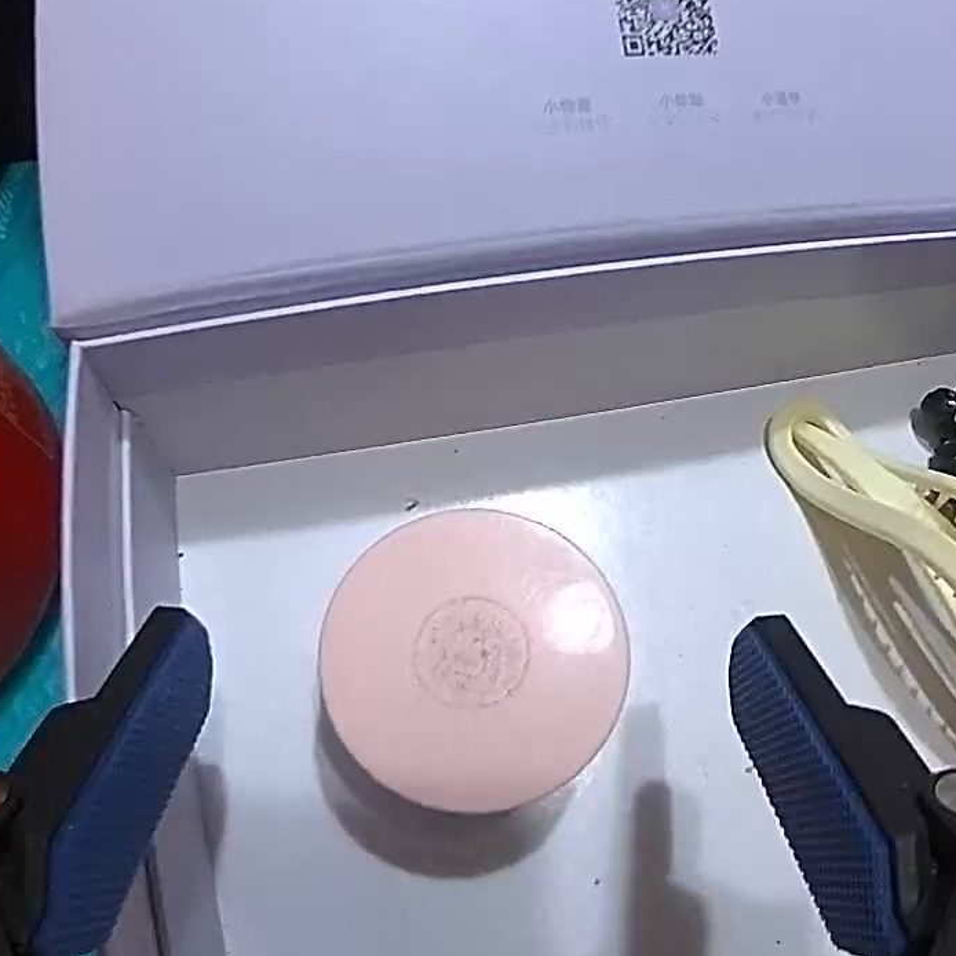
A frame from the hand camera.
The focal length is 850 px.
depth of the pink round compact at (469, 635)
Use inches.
The depth is 5.1 inches.
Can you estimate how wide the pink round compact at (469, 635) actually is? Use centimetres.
It measures about 4.9 centimetres.
